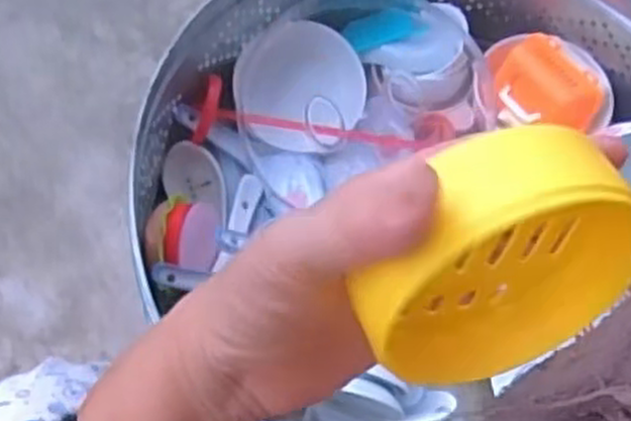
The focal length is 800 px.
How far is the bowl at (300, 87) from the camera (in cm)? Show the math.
Edges: (232, 87), (367, 87)
True span ≈ 9.7 cm
Span in the image = 367 − 232 = 135 px
Distance from the camera = focal length × true span ÷ span in the image = 800 × 9.7 ÷ 135 = 57.5 cm
